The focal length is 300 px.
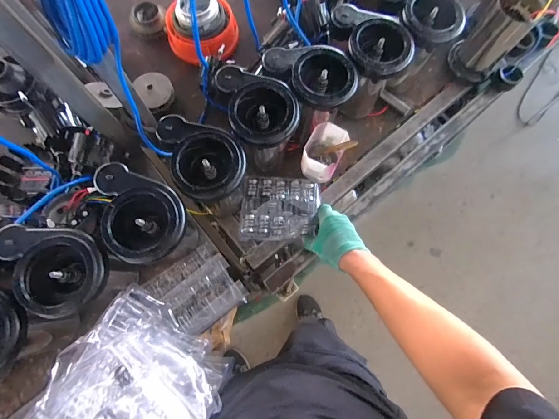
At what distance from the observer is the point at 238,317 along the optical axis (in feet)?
4.324

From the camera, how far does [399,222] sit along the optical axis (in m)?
1.414

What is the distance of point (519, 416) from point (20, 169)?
89.6 cm

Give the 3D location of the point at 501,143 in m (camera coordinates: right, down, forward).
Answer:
(1.106, -0.327, 1.500)

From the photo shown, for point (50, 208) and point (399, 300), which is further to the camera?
point (50, 208)

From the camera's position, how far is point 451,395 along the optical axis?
357 mm

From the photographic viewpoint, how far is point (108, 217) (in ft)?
1.454

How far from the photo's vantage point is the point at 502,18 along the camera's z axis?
1.914ft

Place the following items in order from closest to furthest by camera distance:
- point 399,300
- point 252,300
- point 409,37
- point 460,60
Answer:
1. point 399,300
2. point 409,37
3. point 460,60
4. point 252,300

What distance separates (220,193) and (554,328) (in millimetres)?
1632

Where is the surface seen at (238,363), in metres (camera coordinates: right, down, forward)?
(-0.168, 0.637, 1.241)

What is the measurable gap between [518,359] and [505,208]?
692 mm

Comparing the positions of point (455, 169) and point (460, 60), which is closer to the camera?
point (460, 60)

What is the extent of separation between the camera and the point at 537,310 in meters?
1.331

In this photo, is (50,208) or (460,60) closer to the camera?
(50,208)

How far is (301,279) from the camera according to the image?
1.376 meters

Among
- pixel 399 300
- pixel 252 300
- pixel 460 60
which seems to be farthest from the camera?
pixel 252 300

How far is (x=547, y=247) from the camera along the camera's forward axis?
1.437 meters

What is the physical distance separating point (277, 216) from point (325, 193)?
118mm

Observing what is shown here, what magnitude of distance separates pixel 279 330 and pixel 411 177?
0.963m

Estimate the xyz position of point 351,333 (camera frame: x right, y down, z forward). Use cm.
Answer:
(31.2, 53.3, 129.7)

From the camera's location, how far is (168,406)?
0.335 metres

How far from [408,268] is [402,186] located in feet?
1.285
